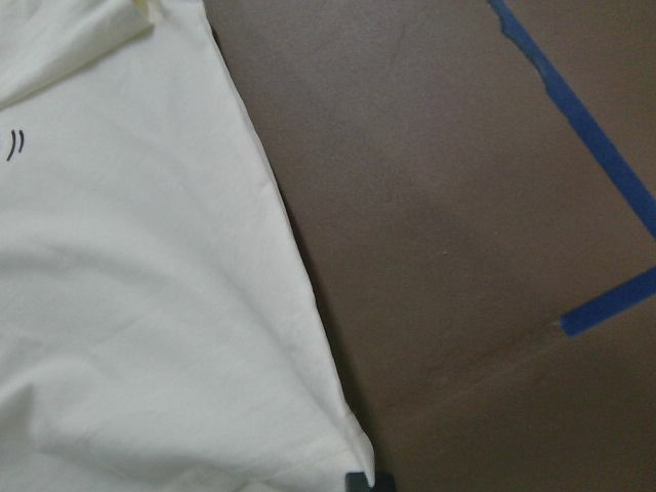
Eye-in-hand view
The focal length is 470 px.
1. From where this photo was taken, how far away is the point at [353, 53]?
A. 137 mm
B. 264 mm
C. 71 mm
B
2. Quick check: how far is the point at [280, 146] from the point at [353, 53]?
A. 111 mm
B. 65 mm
B
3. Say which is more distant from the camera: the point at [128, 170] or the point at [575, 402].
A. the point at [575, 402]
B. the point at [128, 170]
B
